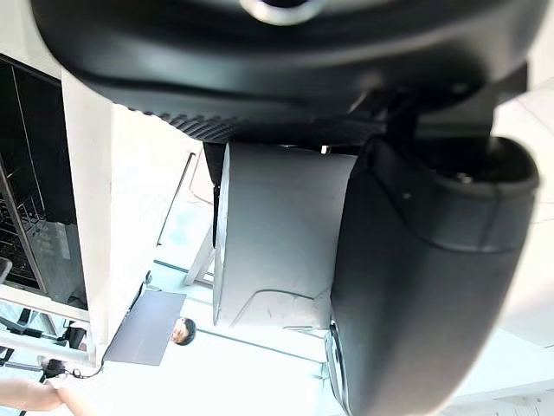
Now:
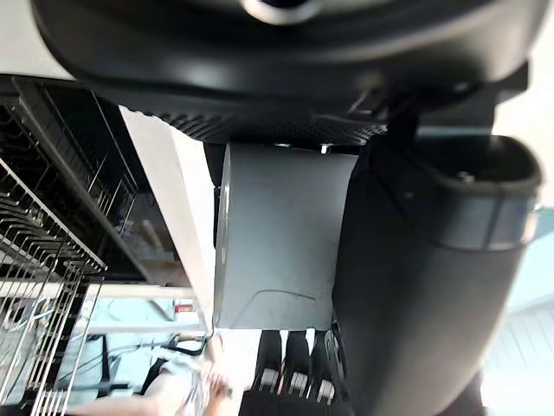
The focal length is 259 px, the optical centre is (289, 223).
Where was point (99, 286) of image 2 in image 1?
out of view
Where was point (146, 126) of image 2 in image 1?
[85, 140]
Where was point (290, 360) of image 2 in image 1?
out of view
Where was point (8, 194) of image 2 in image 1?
out of view
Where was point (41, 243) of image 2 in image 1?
out of view
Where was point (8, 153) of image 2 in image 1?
out of view
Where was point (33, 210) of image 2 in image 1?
out of view
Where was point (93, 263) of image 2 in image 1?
out of view
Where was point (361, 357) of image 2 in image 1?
on the gripper
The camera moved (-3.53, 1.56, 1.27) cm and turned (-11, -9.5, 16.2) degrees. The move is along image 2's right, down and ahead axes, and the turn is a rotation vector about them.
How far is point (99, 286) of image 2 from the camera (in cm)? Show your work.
Same point in image 1: out of view, so can't triangulate
Depth ≈ 65.6 cm
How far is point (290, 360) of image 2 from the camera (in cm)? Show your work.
Same point in image 1: out of view, so can't triangulate
Depth ≈ 17.5 cm
